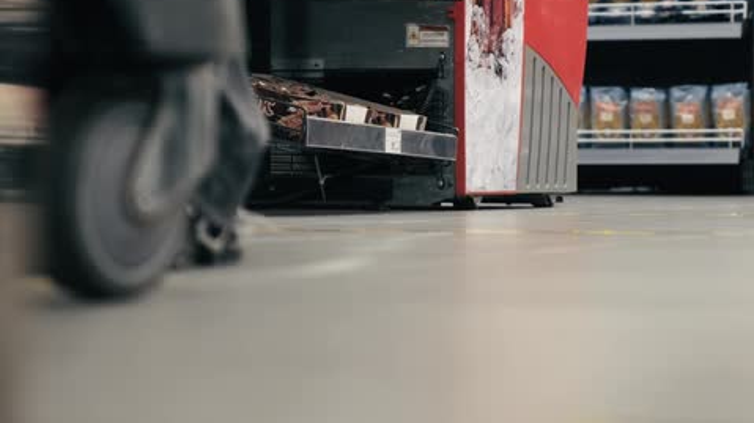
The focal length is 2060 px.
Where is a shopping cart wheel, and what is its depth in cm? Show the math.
Location: (103, 200)
Edges: (88, 91), (115, 297)
Apparent size = sqrt((115 - 88)**2 + (297 - 91)**2) = 208 px
Real size ~ 11.7 cm
Distance from the camera = focal length * real size / apparent size = 2060 * 11.7 / 208 = 115.9 cm
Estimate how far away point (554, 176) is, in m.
5.142
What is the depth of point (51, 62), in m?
1.141
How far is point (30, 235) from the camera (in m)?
1.121
